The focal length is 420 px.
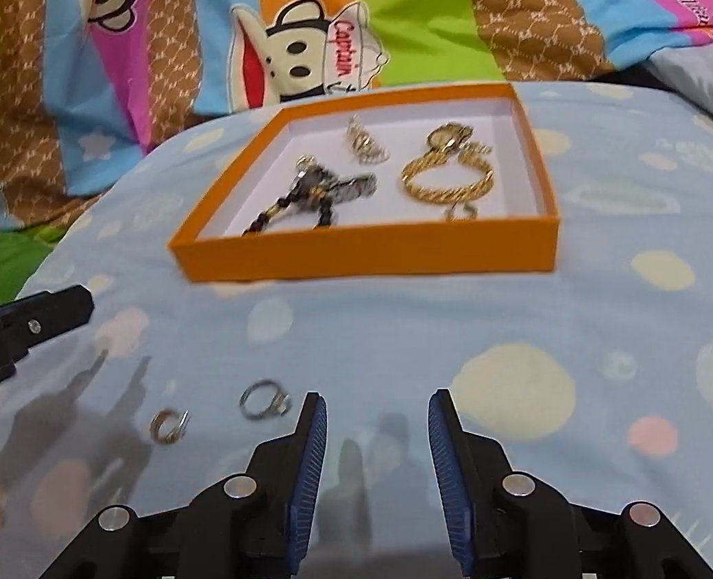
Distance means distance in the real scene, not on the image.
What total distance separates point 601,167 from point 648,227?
0.226ft

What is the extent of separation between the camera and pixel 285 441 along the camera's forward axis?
9.5 cm

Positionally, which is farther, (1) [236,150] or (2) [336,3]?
(2) [336,3]

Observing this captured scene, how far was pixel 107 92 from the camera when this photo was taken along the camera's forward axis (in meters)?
0.556

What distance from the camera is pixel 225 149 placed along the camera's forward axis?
15.65 inches

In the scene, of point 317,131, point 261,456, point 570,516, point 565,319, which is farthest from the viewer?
point 317,131

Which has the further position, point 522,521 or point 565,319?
point 565,319

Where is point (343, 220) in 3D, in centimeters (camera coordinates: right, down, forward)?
(-0.8, -4.2, 26.0)

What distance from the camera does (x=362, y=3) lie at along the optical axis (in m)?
0.463

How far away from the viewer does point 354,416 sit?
6.30 inches

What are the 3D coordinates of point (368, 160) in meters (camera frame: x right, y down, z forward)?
(0.008, -0.096, 0.307)

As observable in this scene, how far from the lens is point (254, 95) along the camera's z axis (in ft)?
1.709

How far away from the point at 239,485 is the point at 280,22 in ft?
1.852

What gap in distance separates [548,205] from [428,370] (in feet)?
0.333

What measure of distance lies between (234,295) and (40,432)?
0.149 m

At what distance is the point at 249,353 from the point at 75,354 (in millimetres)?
136

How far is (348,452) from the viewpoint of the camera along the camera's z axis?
0.149 metres

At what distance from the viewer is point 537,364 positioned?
15.6 cm

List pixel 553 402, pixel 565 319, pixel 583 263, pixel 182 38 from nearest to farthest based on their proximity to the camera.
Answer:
1. pixel 553 402
2. pixel 565 319
3. pixel 583 263
4. pixel 182 38

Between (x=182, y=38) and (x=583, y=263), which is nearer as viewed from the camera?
(x=583, y=263)

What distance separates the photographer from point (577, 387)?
14.4 centimetres

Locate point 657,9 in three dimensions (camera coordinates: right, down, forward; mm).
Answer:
(386, -374, 359)

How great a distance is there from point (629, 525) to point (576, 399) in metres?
0.089
